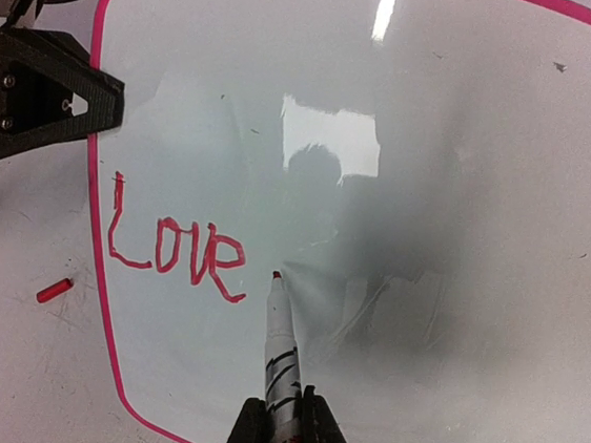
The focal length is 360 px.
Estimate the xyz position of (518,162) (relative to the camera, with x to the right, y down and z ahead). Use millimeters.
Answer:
(76, -21, 107)

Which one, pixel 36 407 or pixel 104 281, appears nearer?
pixel 104 281

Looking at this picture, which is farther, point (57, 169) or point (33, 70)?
point (57, 169)

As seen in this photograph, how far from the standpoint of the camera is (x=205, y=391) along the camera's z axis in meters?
0.185

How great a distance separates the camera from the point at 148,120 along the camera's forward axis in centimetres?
14.3

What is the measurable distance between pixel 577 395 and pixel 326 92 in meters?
0.178

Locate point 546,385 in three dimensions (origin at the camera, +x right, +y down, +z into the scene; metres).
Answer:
(0.116, 0.074, 0.127)

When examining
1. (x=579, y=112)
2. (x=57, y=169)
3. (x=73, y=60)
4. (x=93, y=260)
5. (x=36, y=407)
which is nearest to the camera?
(x=579, y=112)

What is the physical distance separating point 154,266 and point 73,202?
11.90 inches

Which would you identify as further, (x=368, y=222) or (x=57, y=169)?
(x=57, y=169)

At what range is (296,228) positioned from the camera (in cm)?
13.9

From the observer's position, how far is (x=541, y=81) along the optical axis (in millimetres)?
96

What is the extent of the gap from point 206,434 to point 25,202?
402 mm

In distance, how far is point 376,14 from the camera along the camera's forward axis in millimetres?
105

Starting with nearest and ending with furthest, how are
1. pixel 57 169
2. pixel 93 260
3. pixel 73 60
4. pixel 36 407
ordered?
pixel 73 60 → pixel 36 407 → pixel 93 260 → pixel 57 169

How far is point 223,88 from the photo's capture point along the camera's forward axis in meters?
0.129

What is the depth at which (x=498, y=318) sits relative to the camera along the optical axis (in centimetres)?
12.5

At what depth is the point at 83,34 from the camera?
0.579m

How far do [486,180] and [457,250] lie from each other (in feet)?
0.091

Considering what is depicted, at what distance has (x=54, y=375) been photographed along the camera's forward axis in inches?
10.44

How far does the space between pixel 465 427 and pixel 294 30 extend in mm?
191

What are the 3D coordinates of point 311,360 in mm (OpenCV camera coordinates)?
(8, 63, 157)

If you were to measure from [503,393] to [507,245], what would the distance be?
0.243ft
